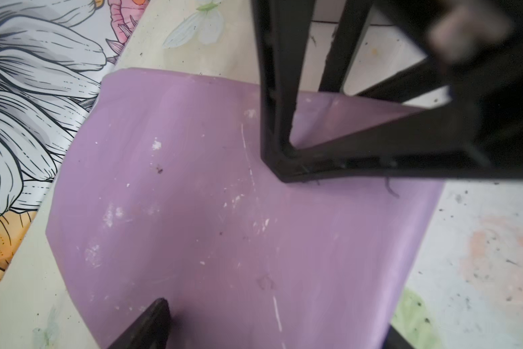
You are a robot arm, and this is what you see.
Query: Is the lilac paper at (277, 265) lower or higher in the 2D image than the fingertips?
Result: higher
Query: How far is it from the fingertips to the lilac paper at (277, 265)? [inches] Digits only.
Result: 1.1
